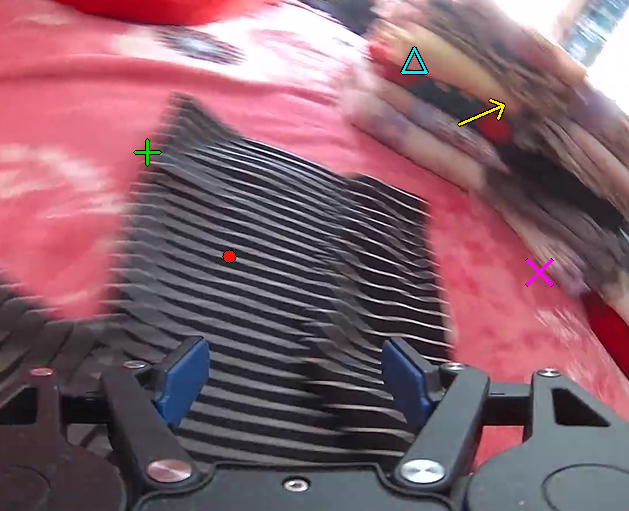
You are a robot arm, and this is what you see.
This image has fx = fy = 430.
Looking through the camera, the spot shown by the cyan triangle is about 42 centimeters away.
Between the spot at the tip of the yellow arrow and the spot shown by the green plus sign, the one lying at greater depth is the spot at the tip of the yellow arrow.
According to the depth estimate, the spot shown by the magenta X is 52 centimeters from the camera.
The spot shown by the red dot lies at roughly 26 centimeters from the camera.
